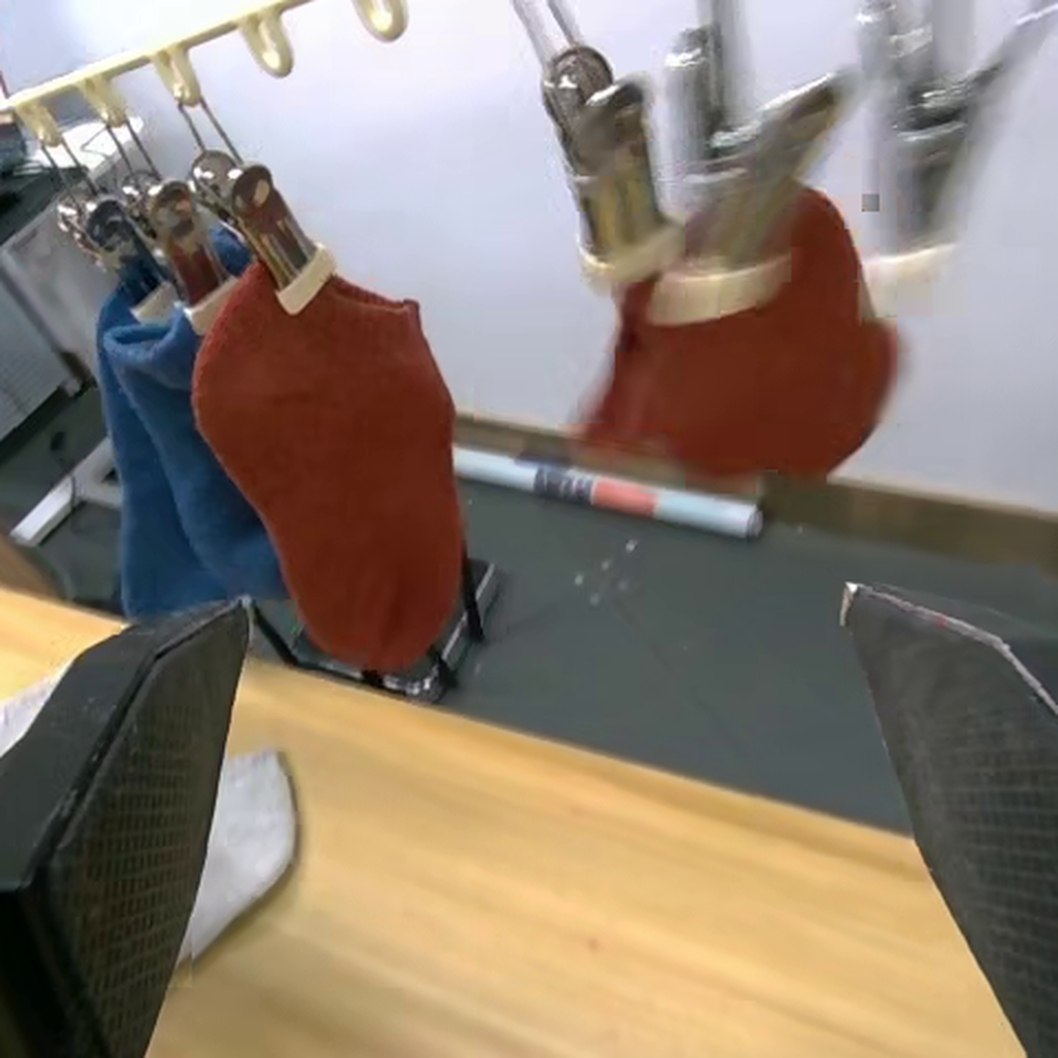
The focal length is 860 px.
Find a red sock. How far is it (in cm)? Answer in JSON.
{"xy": [325, 408], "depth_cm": 29.1}
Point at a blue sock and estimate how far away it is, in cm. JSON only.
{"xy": [153, 353], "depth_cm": 28.5}
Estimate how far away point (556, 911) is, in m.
0.30
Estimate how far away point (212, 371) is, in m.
0.27
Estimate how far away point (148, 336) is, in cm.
29.1
